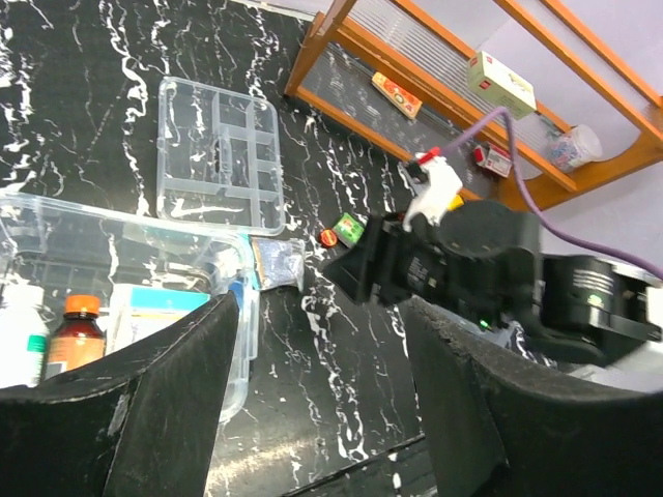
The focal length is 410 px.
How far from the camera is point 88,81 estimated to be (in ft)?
1.57

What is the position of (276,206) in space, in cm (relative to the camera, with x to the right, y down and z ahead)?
(-6.4, -6.0, 54.6)

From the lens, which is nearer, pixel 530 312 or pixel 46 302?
pixel 530 312

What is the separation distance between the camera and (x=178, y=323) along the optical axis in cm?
11.0

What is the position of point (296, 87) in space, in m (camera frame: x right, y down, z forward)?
(-0.041, -0.245, 0.606)

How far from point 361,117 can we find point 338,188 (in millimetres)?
160

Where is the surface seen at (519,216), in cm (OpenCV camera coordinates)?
(14.0, -2.5, 29.0)

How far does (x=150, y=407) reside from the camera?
0.253 feet

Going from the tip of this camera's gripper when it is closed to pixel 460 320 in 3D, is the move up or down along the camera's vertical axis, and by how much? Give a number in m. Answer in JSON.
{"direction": "down", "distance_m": 0.045}

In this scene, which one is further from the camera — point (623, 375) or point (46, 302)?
point (623, 375)

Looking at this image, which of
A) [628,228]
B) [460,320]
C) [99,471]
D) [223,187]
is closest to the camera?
[99,471]

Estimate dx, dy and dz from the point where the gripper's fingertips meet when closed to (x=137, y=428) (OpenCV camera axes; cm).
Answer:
(-3.2, 1.3, -7.7)

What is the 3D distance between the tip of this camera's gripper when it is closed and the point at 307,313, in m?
0.38

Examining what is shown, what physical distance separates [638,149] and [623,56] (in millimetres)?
235

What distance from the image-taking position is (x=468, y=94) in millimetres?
592

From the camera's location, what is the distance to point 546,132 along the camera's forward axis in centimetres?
68.6

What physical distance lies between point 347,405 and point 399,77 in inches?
18.72

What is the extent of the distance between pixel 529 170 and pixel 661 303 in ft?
1.79

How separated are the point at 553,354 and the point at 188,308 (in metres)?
0.34

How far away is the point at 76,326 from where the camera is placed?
0.36 m

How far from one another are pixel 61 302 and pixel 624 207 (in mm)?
863

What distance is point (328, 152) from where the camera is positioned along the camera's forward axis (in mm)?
635

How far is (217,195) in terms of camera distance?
516 millimetres

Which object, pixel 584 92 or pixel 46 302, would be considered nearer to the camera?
pixel 46 302

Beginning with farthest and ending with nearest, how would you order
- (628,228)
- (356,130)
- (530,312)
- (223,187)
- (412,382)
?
(628,228), (356,130), (412,382), (223,187), (530,312)

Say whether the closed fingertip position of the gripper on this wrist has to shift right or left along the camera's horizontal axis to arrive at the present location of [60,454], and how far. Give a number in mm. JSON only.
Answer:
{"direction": "left", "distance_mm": 35}

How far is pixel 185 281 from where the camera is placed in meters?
0.46
